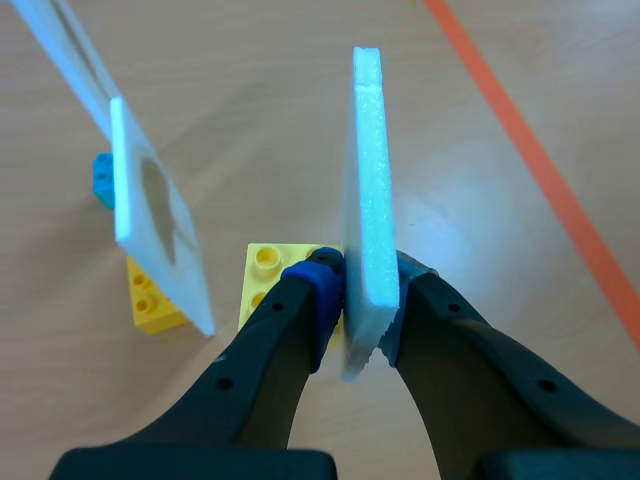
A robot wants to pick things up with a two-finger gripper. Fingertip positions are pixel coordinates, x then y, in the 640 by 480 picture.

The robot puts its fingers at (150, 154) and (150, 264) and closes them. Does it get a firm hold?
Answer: No

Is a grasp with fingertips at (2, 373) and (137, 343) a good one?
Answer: No

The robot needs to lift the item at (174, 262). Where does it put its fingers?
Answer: [[149, 132], [152, 297]]

